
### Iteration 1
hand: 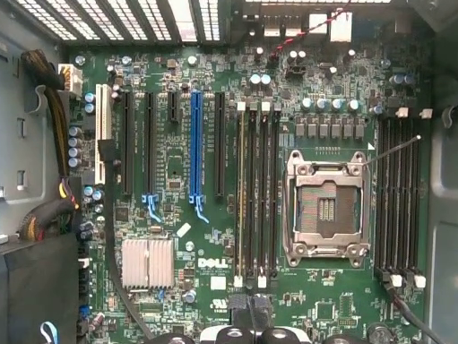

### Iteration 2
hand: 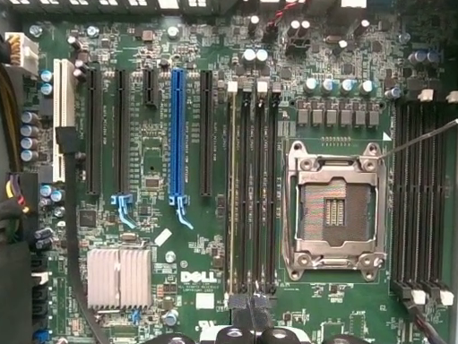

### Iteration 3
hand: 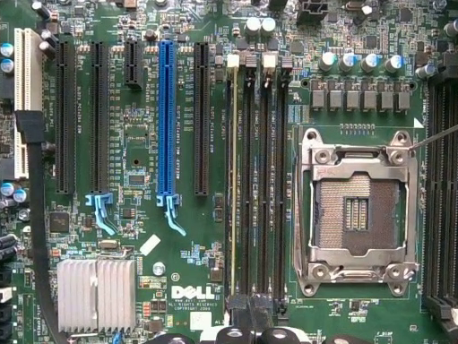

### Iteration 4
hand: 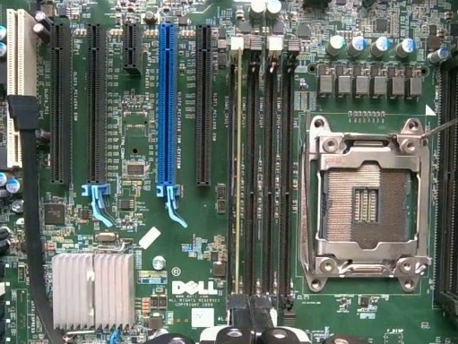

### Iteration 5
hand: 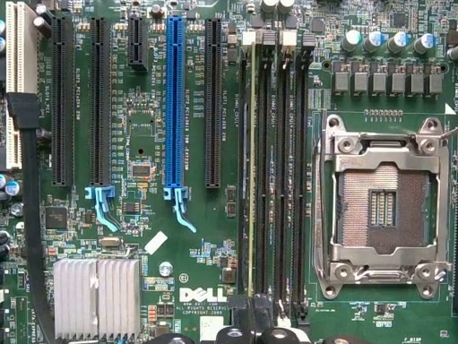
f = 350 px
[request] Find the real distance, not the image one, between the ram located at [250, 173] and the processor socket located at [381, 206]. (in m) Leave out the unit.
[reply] 0.077
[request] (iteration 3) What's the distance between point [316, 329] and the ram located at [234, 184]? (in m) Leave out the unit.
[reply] 0.106
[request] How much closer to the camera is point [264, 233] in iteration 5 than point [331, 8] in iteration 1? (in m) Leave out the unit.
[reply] 0.092
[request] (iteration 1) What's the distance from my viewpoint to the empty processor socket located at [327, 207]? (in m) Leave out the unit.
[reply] 0.314
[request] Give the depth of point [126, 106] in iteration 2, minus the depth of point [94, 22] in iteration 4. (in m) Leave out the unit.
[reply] 0.048
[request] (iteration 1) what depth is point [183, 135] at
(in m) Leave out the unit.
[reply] 0.318
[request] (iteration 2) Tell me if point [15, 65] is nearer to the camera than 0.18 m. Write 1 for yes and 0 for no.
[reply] 0
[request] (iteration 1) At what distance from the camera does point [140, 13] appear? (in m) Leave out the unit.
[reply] 0.256
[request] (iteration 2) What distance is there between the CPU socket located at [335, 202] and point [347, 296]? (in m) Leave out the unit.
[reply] 0.073
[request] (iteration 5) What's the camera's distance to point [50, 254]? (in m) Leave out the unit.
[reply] 0.194
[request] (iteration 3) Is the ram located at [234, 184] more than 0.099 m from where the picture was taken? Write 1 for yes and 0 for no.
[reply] 1
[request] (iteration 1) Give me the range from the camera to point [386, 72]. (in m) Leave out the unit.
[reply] 0.318
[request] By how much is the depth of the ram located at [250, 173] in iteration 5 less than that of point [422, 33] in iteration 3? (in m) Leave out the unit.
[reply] 0.035
